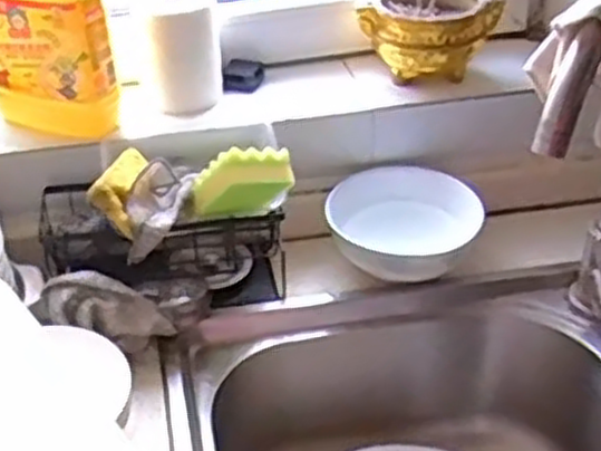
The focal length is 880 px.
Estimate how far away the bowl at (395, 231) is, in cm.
86.9
